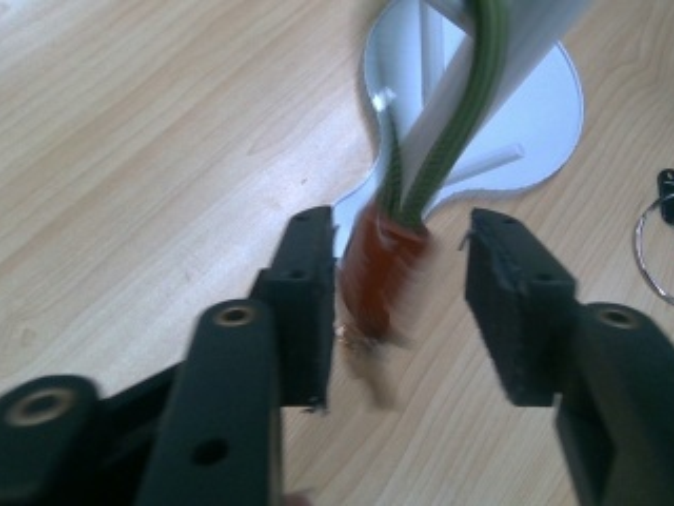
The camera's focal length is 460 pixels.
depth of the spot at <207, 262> 27.3 centimeters.
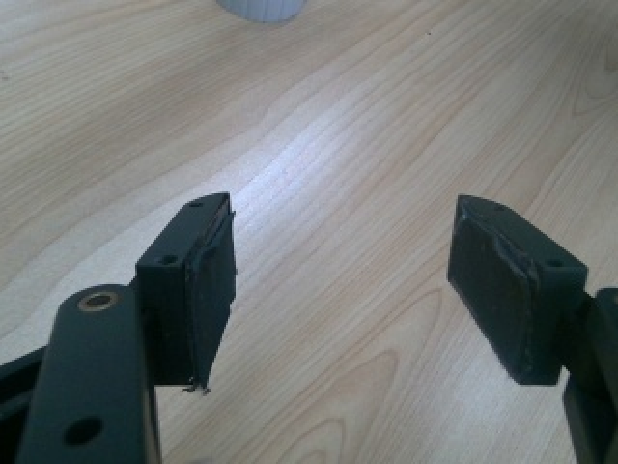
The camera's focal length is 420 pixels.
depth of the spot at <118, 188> 18.2 centimeters.
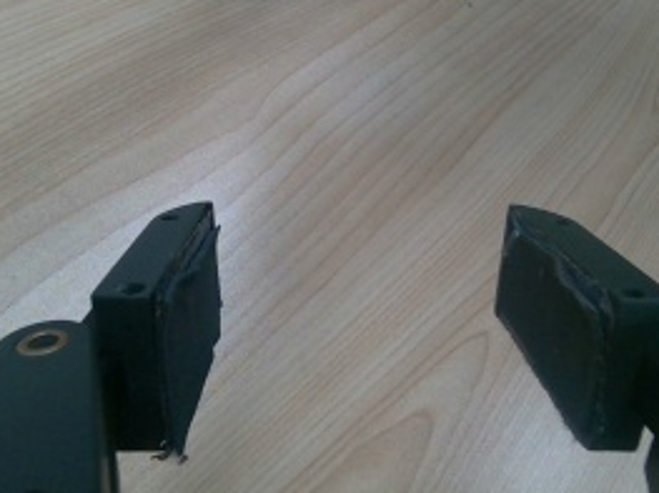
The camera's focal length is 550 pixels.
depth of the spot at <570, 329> 8.7 centimeters.
